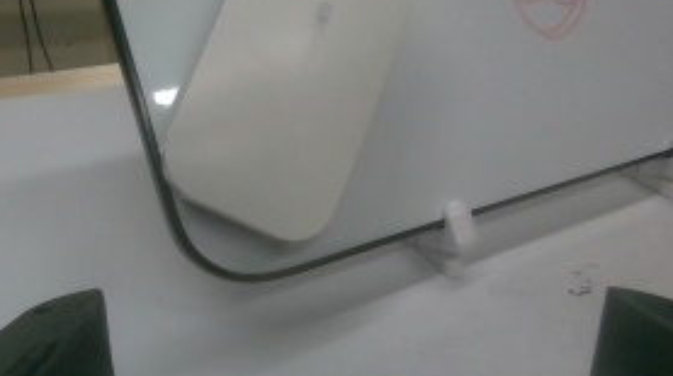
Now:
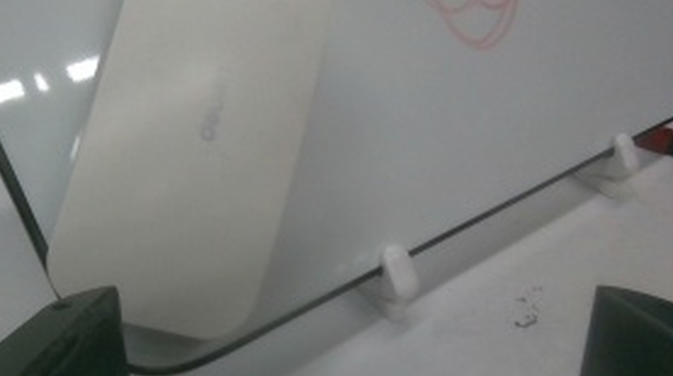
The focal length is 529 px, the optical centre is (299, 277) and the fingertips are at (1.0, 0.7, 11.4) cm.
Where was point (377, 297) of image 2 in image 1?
[437, 253]
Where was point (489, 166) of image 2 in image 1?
[550, 145]
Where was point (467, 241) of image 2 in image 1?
[527, 217]
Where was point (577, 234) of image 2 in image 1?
[634, 225]
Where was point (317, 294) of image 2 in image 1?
[382, 234]
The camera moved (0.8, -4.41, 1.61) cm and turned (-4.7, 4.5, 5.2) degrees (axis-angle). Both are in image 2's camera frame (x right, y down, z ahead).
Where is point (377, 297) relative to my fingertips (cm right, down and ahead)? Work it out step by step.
Match in image 1: (437, 253)
Lens distortion: small
Without the rotation = (437, 253) rotated by (4.7, -4.5, -5.2) degrees = (390, 200)
Disparity in y = 200 - 297 = -97 px
Pixels from centre = 200 - 277 = -77 px
Depth = (focal length * move down - pixels from centre * move ahead) / disparity = (529 * (-4.41) - (-77) * 1.61) / (-97) = (-2332.89 - (-123.97)) / (-97) = -2208.92 / (-97) = 22.8 cm
Right of the camera = (x - centre x) * depth / focal length = (377 - 299) * 22.8 / 529 = 3.4 cm
Down from the camera = (y - centre y) * depth / focal length = (297 - 277) * 22.8 / 529 = 0.9 cm
From the fingertips = (right, down, depth) - fingertips = (3.4, 0.9, 22.8) - (1.0, 0.7, 11.4) = (2.4, 0.2, 11.4) cm
Between the fingers? no
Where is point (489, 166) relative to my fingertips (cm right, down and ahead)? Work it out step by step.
Match in image 1: (550, 145)
Lens distortion: small
Without the rotation = (550, 145) rotated by (4.7, -4.5, -5.2) degrees = (492, 83)
Disparity in y = 83 - 166 = -83 px
Pixels from centre = 83 - 277 = -194 px
Depth = (focal length * move down - pixels from centre * move ahead) / disparity = (529 * (-4.41) - (-194) * 1.61) / (-83) = (-2332.89 - (-312.34)) / (-83) = -2020.55 / (-83) = 24.3 cm
Right of the camera = (x - centre x) * depth / focal length = (489 - 299) * 24.3 / 529 = 8.7 cm
Down from the camera = (y - centre y) * depth / focal length = (166 - 277) * 24.3 / 529 = -5.1 cm
From the fingertips = (right, down, depth) - fingertips = (8.7, -5.1, 24.3) - (1.0, 0.7, 11.4) = (7.7, -5.8, 12.9) cm
Between the fingers? no
